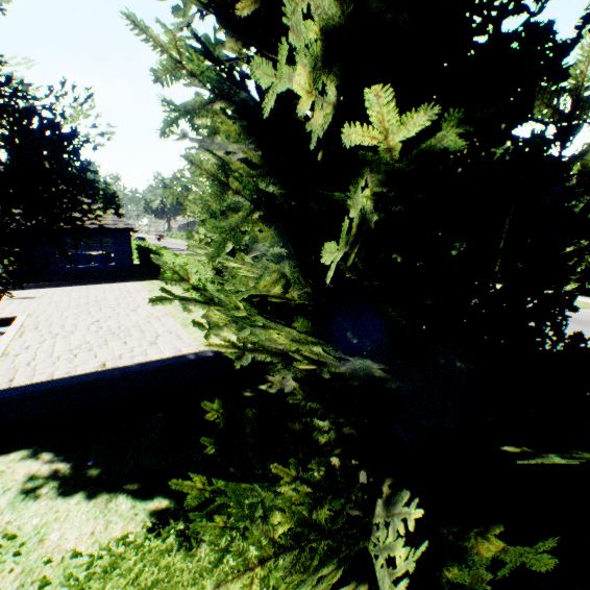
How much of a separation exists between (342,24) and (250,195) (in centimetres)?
116

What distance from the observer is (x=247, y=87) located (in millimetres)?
3584

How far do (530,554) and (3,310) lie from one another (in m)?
19.3

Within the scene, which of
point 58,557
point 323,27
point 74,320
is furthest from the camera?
point 74,320

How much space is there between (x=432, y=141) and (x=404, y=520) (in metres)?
2.44

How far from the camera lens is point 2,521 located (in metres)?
4.35

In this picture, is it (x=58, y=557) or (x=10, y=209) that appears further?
(x=10, y=209)

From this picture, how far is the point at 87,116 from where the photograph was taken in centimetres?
626

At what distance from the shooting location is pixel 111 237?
77.8ft

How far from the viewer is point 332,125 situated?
3264 millimetres

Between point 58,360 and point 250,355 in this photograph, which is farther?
point 58,360

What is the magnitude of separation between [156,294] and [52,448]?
527 inches

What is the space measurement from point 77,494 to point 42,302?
1503 centimetres

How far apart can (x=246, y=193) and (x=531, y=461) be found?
216 centimetres

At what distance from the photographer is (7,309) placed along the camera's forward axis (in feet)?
50.1

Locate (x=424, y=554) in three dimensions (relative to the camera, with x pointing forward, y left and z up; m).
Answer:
(2.33, -0.91, -1.79)

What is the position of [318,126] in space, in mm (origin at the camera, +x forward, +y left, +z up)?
(2128, -154, 1097)

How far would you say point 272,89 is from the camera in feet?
5.44

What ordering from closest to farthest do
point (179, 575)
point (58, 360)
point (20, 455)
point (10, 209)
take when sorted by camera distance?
point (179, 575)
point (20, 455)
point (10, 209)
point (58, 360)

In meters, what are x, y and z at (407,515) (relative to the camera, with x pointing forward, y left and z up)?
(2.03, -0.68, -1.33)

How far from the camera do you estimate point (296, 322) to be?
2.49 m

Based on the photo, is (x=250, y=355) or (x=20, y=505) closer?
(x=250, y=355)

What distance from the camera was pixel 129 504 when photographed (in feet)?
15.0
